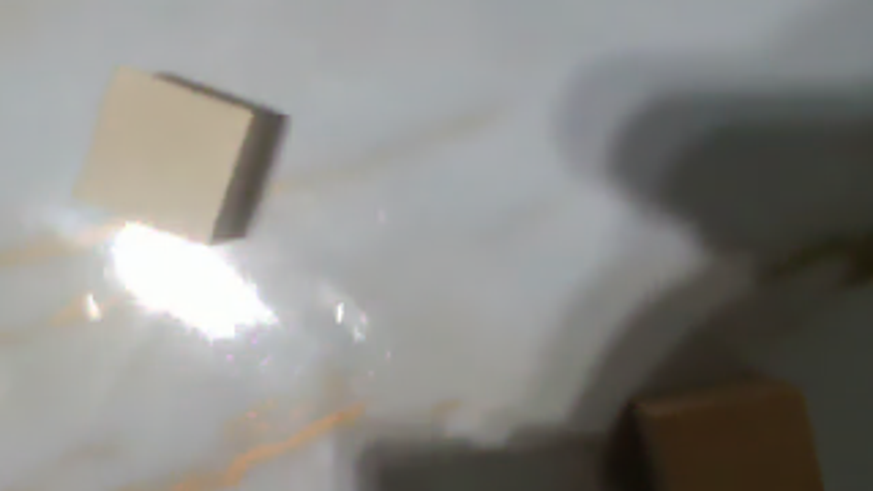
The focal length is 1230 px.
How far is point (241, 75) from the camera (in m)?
0.278
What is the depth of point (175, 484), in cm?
28.4
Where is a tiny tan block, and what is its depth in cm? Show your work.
Pixel: (729, 440)
Edges: (653, 482), (813, 447)
Span in pixels = sqrt((813 - 653)**2 + (482 - 447)**2) = 164 px
Real span ~ 3.3 cm
Depth = focal length * real span / span in pixels = 1230 * 3.3 / 164 = 24.8 cm
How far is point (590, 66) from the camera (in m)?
0.275
